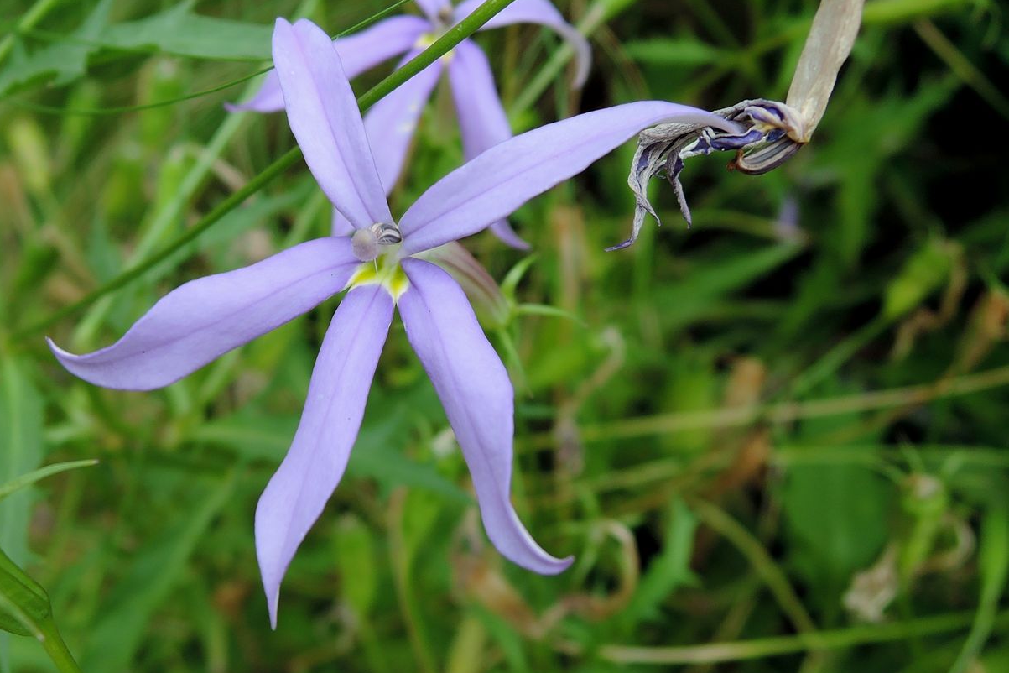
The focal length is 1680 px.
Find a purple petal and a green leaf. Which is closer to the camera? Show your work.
Purple petal: at (530, 169), depth ~ 10.4 cm
Green leaf: at (131, 41), depth ~ 13.9 cm
Compare the depths: 10.4 < 13.9
Answer: purple petal
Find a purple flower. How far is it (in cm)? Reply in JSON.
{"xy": [371, 296], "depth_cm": 11.4}
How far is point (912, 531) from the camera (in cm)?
16.9
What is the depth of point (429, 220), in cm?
11.0
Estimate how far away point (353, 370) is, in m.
0.108
